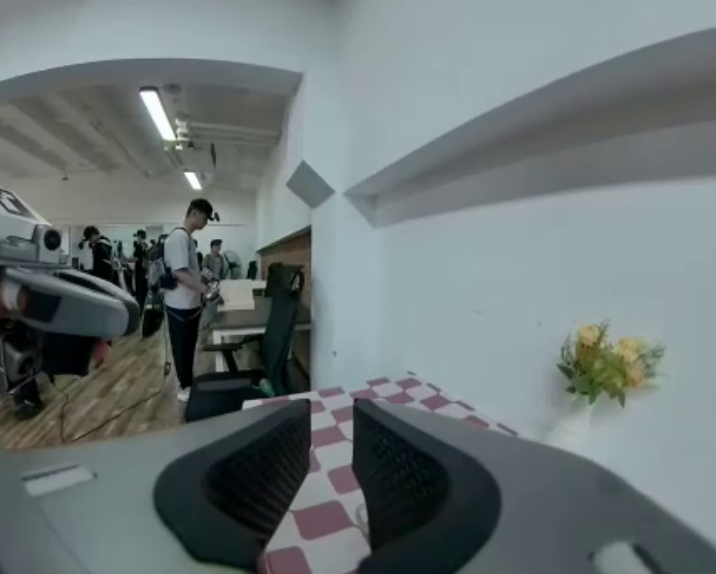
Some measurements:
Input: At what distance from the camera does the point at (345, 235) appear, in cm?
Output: Roughly 111.1 centimetres.
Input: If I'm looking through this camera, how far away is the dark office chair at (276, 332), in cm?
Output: It's 133.6 centimetres away.
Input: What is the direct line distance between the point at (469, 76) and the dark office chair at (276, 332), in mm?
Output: It's about 1343 millimetres.
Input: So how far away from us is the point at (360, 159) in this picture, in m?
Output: Approximately 0.917 metres.
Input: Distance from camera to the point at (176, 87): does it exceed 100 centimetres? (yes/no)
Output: Yes
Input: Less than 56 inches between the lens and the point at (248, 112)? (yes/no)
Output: No
